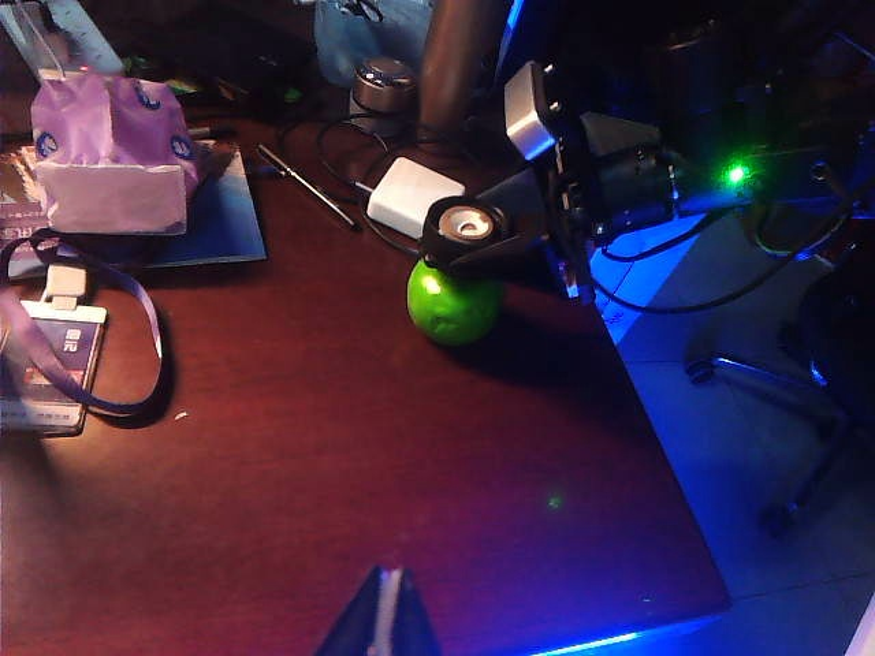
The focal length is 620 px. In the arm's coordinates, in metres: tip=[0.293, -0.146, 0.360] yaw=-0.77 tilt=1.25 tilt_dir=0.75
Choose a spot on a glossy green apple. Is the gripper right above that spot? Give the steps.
Glossy green apple: pixel (454, 305)
Going straight down, the gripper lands: below the picture
Gap right in the picture ≈ 0.053 m
Gap up in the picture ≈ 0.310 m
Picture right, in the arm's axes = (cos(yaw), sin(yaw)) = (cos(-0.77), sin(-0.77)) = (0.718, -0.696)
Picture up, in the arm's axes = (-sin(yaw), cos(yaw)) = (0.696, 0.718)
Move = gap right * picture right + gap up * picture up = 0.053 * (0.718, -0.696) + 0.310 * (0.696, 0.718) = (0.254, 0.186) m
New position = tip + move = (0.293, -0.146) + (0.254, 0.186) = (0.547, 0.040) m
Length of the move = sqrt(0.254^2 + 0.186^2) = 0.315 m
Lined up (within 0.02 m)? 0.315 >= 0.02, so no
